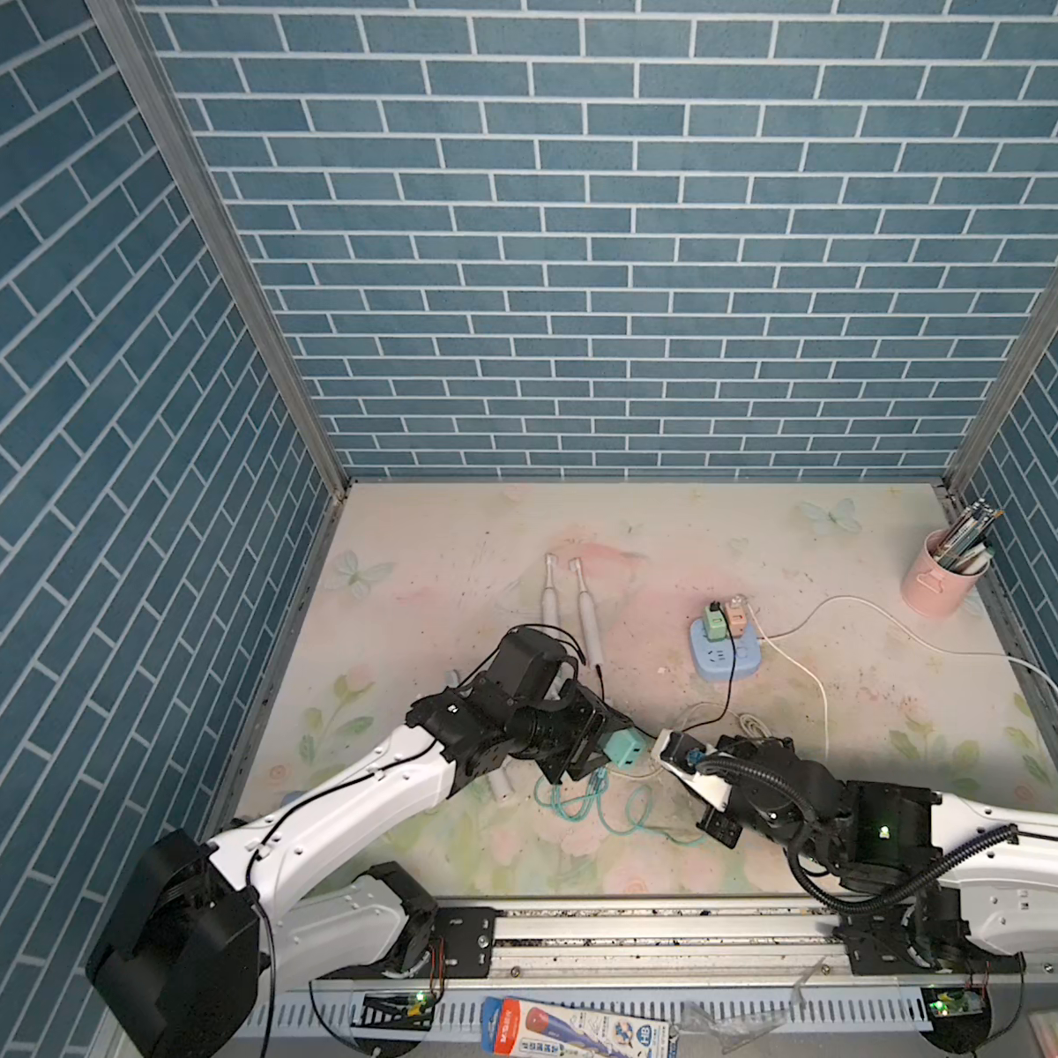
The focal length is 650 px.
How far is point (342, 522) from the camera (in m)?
1.171
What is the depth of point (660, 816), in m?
0.847
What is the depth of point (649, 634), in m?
1.028
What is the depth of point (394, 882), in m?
0.664
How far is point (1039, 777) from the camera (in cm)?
88.7
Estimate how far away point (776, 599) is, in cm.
106.7
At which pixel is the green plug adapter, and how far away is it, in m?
(715, 629), 0.949 m
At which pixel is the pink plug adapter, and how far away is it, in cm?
(737, 607), 96.1 cm
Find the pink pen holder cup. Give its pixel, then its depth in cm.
(945, 566), 100.1 cm
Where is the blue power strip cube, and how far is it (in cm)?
(712, 659), 96.6 cm
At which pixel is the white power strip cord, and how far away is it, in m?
(914, 628), 1.036 m
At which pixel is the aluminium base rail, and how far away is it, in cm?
(717, 968), 74.2 cm
